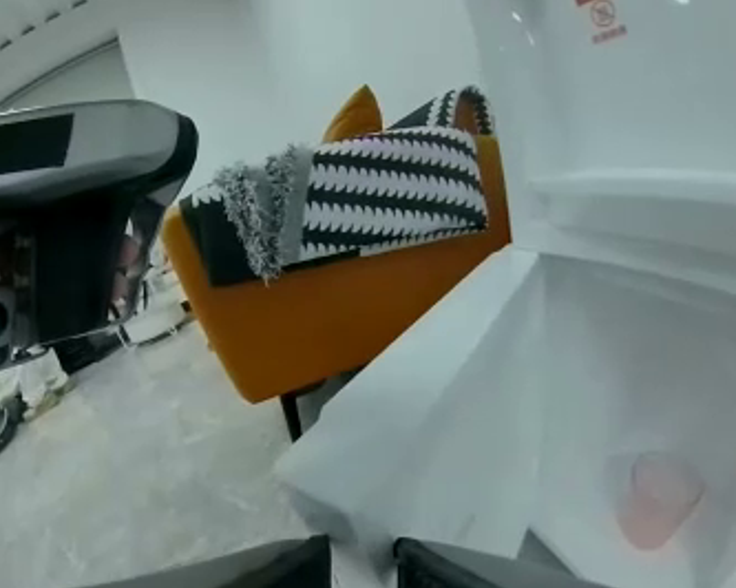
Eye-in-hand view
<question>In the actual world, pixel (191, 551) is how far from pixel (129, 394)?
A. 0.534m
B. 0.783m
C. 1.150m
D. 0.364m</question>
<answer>C</answer>
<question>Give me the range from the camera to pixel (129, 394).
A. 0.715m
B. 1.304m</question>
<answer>B</answer>
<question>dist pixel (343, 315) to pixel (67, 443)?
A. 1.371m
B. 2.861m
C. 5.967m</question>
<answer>A</answer>
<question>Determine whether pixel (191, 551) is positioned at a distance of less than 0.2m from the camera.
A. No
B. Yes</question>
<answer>A</answer>
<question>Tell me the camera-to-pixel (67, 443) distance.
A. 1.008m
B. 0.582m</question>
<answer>A</answer>
